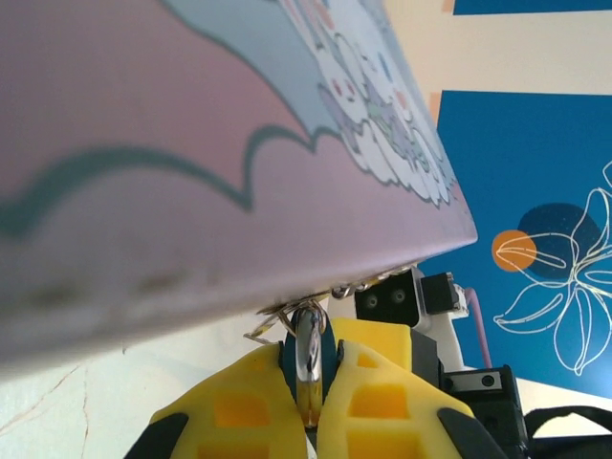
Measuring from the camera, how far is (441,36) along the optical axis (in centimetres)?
56.6

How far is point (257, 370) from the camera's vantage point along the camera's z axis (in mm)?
78

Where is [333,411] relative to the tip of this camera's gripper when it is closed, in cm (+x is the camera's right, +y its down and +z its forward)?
(0.3, -0.4, -3.1)

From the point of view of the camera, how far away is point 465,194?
0.57 meters

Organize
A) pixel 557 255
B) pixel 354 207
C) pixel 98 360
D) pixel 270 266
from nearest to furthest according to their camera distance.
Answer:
pixel 270 266
pixel 354 207
pixel 98 360
pixel 557 255

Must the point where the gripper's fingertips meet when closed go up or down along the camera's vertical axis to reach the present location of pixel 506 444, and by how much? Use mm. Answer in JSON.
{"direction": "down", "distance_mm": 56}

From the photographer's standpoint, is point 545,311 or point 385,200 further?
point 545,311

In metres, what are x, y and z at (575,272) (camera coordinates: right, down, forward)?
(0.379, 0.063, 0.525)

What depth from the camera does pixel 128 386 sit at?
0.620 feet

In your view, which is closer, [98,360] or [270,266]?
[270,266]

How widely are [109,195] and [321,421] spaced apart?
0.05 meters

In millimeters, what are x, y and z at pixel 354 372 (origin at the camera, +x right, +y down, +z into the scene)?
(10, 30, 77)

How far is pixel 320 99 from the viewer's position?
0.10m

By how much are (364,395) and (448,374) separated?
0.14 metres

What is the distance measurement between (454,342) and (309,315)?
0.17 metres

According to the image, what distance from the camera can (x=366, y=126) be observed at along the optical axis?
0.387ft

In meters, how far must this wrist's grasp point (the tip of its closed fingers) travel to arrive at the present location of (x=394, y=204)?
0.05

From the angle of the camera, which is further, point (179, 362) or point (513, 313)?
point (513, 313)

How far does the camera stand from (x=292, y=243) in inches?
2.71

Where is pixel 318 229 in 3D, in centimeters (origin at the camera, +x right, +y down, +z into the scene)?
(0.2, 0.1, 7.7)

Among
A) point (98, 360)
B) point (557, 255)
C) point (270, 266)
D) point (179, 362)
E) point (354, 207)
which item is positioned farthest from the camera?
point (557, 255)

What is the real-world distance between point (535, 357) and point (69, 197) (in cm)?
64.8

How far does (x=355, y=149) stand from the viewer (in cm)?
10.4

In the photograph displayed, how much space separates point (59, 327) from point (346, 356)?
6.0 centimetres

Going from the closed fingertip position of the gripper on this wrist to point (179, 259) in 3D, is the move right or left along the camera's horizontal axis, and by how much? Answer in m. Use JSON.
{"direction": "left", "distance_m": 0.019}

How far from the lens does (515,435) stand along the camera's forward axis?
0.516ft

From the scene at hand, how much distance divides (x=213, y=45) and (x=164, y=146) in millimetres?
27
